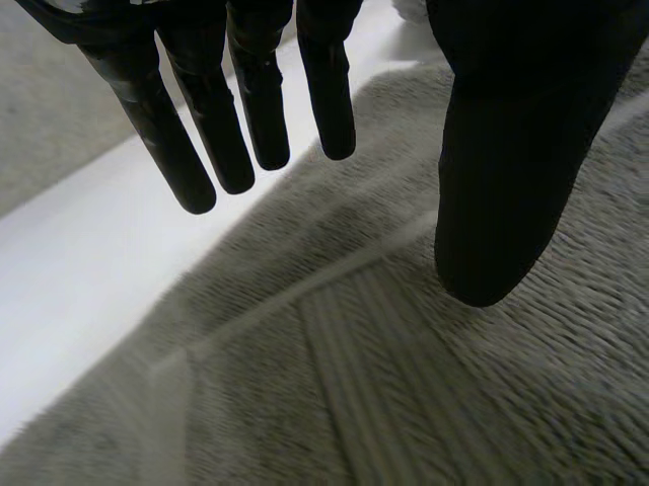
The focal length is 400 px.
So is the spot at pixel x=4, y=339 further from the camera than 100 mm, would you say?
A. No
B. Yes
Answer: B
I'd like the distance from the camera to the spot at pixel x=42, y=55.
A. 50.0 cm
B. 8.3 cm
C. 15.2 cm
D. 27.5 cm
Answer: A
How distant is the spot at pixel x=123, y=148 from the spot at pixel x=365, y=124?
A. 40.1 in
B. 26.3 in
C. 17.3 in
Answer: C
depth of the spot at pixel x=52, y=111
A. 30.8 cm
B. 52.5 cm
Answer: B
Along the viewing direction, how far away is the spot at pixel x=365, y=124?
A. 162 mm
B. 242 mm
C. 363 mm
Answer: B
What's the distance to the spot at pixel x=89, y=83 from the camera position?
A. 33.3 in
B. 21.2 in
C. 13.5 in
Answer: B
